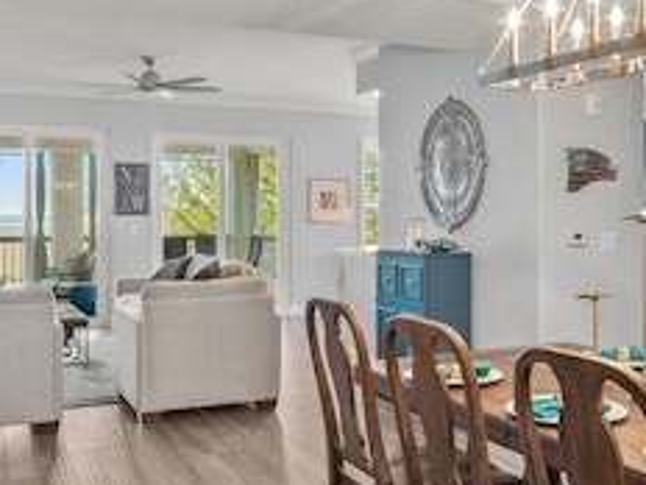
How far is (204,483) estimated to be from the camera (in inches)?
165

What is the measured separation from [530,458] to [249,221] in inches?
363

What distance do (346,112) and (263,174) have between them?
4.37 ft

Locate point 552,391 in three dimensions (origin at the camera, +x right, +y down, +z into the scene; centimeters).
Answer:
(71, 46, 258)

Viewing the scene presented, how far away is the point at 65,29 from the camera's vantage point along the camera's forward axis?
23.0 feet

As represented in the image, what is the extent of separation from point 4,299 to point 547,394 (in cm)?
354

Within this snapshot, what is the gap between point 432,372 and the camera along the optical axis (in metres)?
2.04

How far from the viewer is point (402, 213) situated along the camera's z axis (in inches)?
295

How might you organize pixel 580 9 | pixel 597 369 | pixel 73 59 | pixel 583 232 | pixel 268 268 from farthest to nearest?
pixel 268 268 → pixel 73 59 → pixel 583 232 → pixel 580 9 → pixel 597 369

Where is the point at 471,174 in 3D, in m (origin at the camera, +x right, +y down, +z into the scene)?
(1.11, -0.50, 6.22)

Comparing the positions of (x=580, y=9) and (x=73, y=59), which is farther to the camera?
(x=73, y=59)

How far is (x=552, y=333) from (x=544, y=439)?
3409mm

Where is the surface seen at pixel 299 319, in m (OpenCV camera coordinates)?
(-0.23, 0.91, 10.36)

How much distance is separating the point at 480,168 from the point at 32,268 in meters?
6.08

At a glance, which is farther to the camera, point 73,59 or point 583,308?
point 73,59

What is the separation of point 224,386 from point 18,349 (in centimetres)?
121

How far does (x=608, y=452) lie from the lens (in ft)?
4.96

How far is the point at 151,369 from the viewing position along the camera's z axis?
5.33 m

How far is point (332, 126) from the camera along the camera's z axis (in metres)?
11.1

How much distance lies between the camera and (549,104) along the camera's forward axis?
17.2ft

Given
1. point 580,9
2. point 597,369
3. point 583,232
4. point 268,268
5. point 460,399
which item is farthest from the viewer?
point 268,268

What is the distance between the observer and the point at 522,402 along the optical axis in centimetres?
173

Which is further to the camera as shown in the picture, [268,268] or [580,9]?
[268,268]
